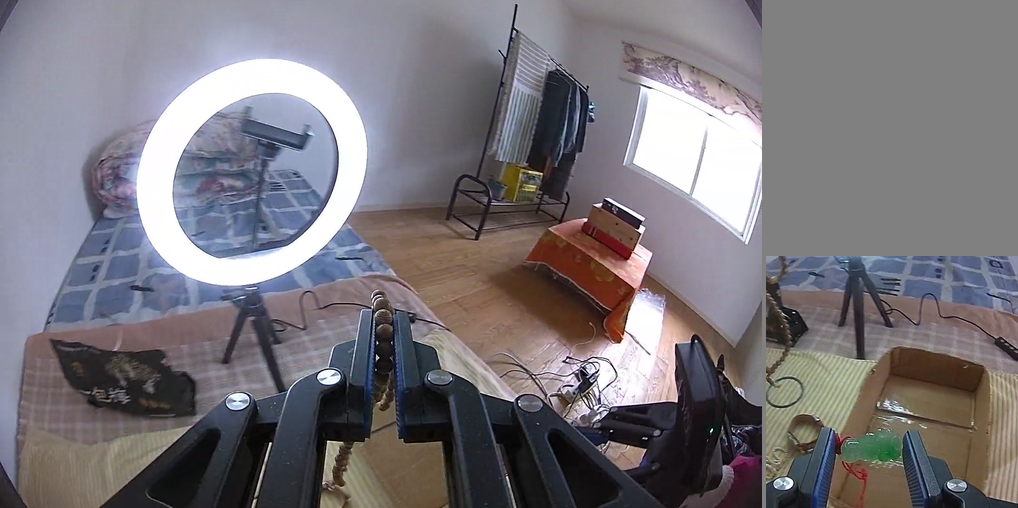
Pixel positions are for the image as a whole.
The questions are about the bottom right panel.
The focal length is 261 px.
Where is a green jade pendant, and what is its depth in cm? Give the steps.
Location: (874, 448)
Edge pixels: (871, 462), (871, 432)
Size in pixels = 462 - 432 = 30 px
True size: about 1.4 cm
Distance = focal length * true size / size in pixels = 261 * 1.4 / 30 = 12.2 cm
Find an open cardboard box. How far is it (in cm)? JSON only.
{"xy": [931, 369], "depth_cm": 42.1}
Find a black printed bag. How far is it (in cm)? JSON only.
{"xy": [767, 319], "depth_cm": 52.0}
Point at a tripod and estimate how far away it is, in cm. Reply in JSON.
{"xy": [856, 284], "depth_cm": 45.5}
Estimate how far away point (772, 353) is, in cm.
52.5
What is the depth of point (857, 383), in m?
0.454
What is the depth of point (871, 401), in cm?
38.8
